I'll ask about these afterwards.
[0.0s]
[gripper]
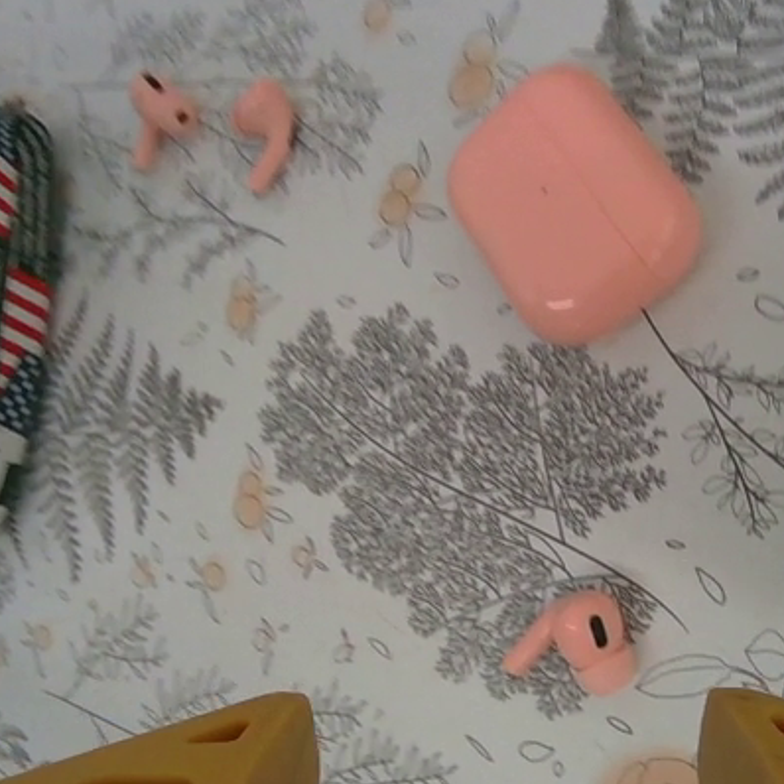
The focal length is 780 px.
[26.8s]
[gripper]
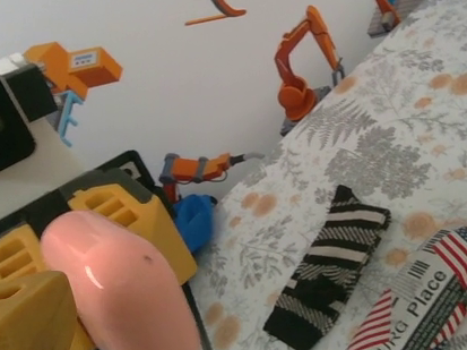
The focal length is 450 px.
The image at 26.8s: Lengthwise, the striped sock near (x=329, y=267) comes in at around 0.16 m.
